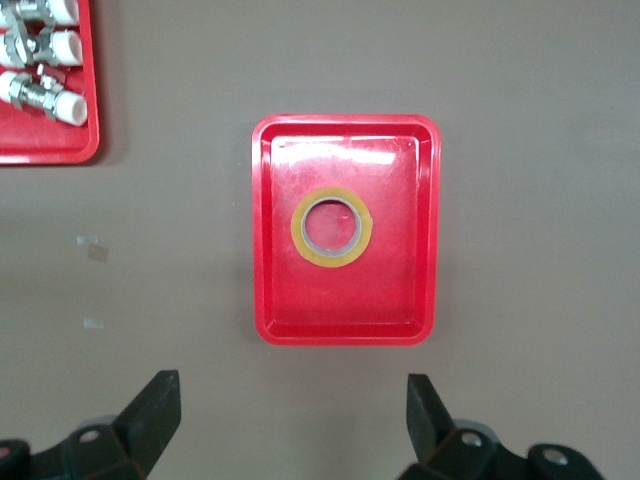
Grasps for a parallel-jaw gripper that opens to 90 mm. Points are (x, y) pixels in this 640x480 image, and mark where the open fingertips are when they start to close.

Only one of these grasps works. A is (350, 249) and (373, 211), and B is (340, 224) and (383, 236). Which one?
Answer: B

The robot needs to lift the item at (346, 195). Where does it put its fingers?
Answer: [[347, 222], [376, 215]]

